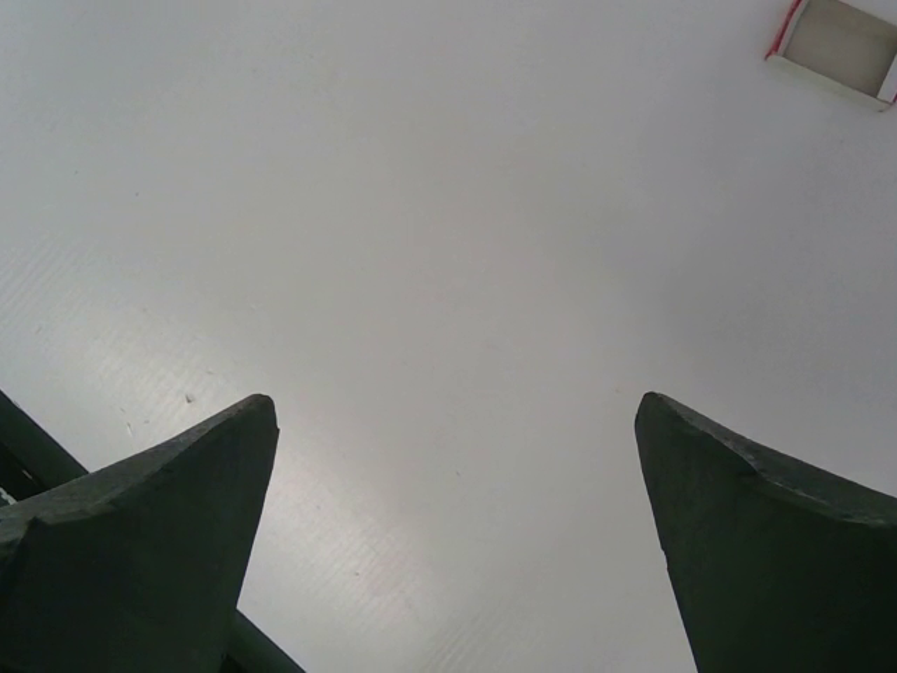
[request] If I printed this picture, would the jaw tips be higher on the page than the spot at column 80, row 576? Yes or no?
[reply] Yes
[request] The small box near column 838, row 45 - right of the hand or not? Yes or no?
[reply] Yes
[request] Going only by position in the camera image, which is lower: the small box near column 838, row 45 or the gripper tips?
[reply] The gripper tips
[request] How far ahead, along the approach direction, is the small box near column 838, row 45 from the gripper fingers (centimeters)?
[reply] ~23.3 cm
